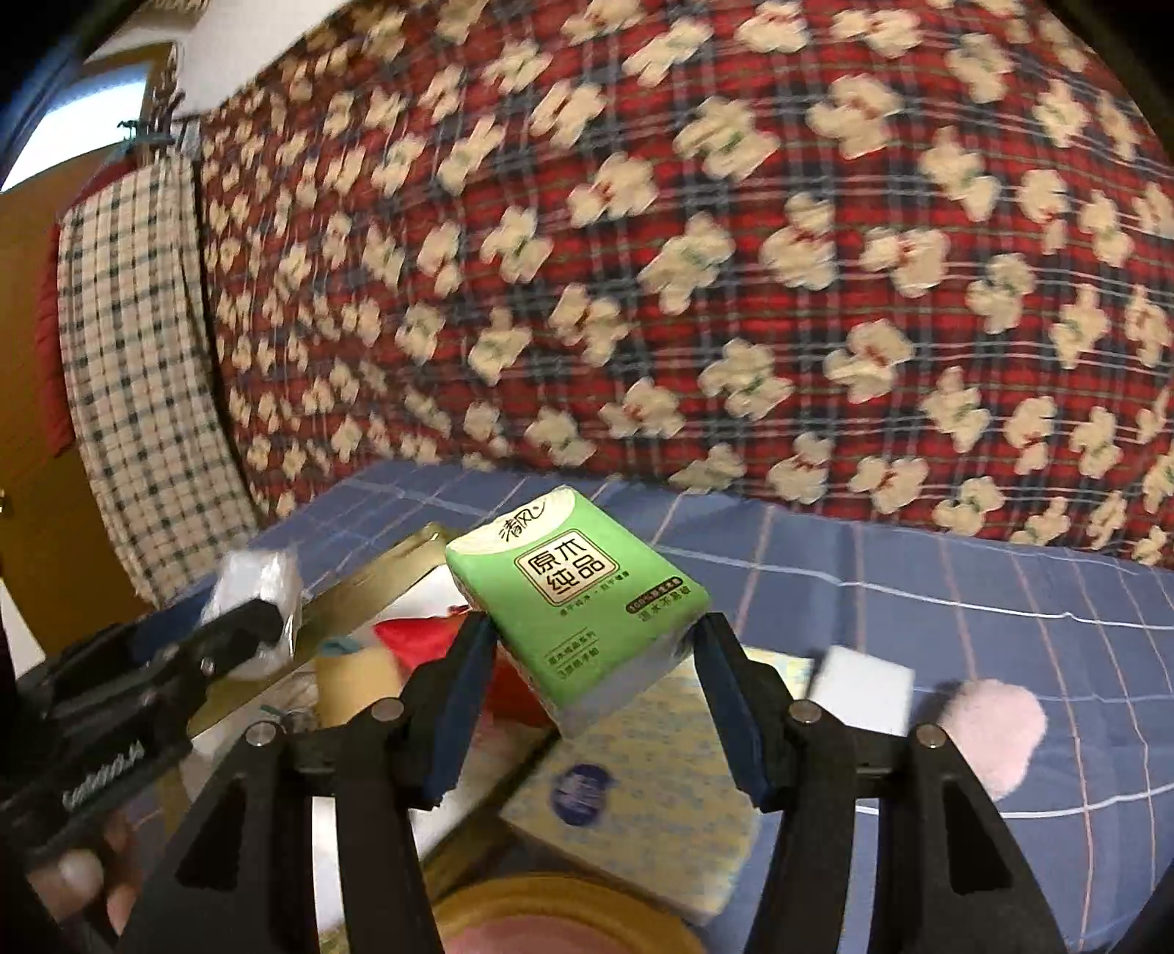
- How wide does the hand have to open to take the green tissue pack (inches)?
- ~1.9 inches.
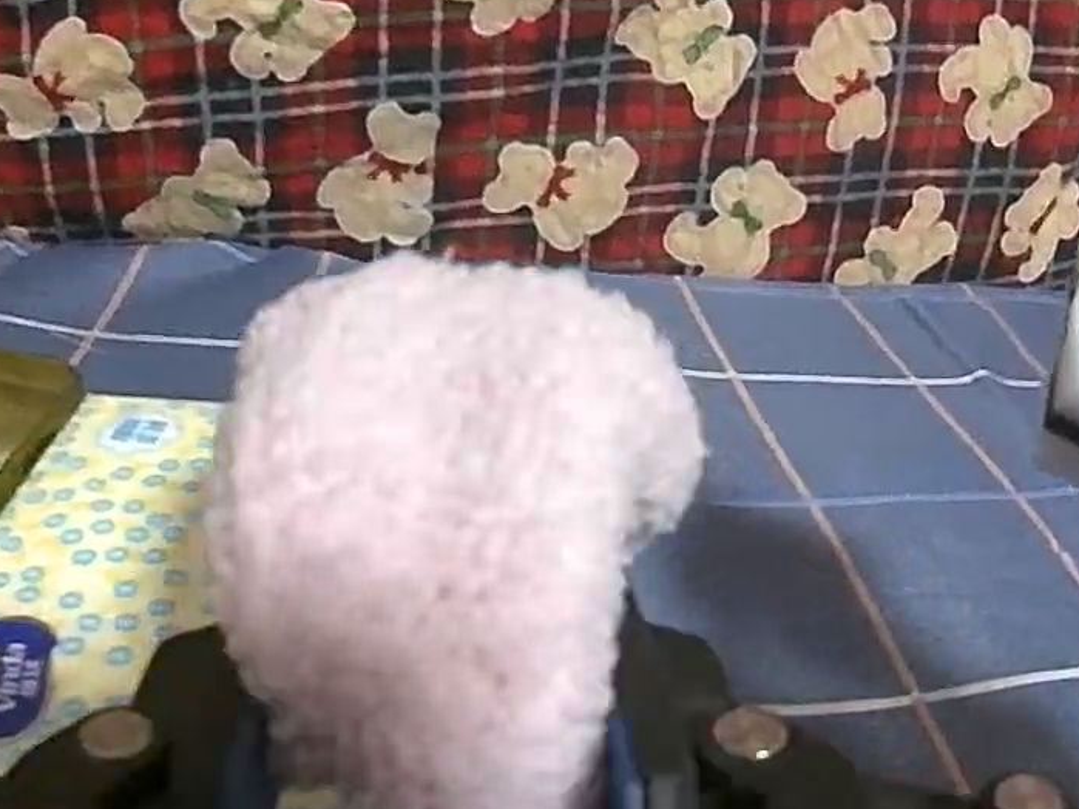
- How wide does the hand have to open to take the pink puff (inches)?
- ~1.8 inches.
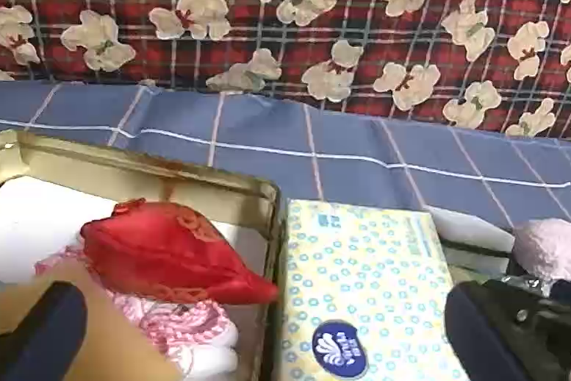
- How wide does the hand have to open to take the red pouch (inches)?
- ~1.5 inches.
